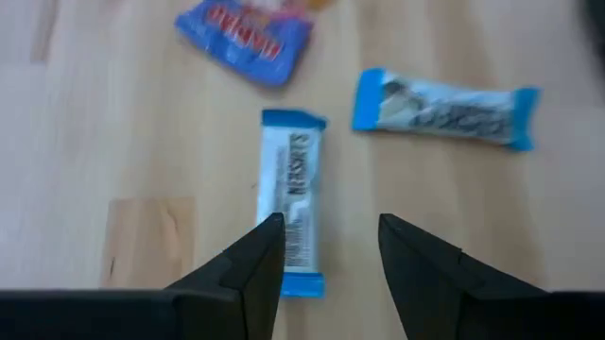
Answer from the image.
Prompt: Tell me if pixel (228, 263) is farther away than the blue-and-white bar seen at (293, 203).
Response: no

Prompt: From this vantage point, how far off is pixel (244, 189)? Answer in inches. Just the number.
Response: 6.0

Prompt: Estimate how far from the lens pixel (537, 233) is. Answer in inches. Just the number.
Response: 5.9

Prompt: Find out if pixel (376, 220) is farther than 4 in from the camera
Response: yes

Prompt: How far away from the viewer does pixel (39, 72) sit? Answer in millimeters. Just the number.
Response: 166

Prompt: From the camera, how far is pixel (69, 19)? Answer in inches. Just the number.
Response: 6.9

